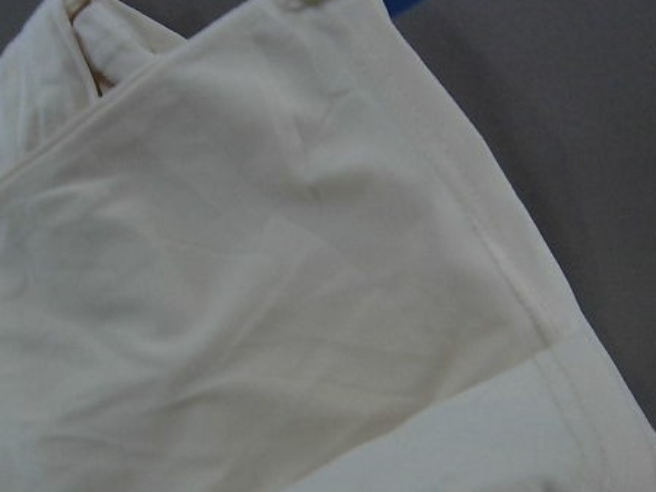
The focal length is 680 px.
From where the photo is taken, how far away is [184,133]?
0.867 feet

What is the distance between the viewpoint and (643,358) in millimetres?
261

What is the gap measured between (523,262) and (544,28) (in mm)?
88

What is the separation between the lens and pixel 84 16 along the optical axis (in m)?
0.267

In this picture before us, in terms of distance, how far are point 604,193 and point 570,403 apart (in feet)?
0.314

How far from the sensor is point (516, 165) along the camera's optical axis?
0.861ft

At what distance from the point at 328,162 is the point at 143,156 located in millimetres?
75

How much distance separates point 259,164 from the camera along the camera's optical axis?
0.263 m

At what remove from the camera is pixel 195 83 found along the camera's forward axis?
10.15 inches

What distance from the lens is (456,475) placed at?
0.629ft

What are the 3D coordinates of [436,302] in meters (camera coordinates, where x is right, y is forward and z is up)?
(0.042, 0.265, -0.022)

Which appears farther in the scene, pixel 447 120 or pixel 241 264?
pixel 241 264

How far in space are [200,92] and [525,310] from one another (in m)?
0.147

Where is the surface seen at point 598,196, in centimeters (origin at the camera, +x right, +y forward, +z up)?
(10.2, 25.9, 1.9)

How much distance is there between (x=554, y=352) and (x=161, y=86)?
0.564 feet

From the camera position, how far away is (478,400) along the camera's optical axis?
21.7cm

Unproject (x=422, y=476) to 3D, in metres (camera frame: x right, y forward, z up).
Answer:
(0.028, 0.197, -0.067)

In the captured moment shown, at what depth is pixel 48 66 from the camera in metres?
0.270

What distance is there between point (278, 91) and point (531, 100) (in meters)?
0.096

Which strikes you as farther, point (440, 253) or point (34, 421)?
point (34, 421)
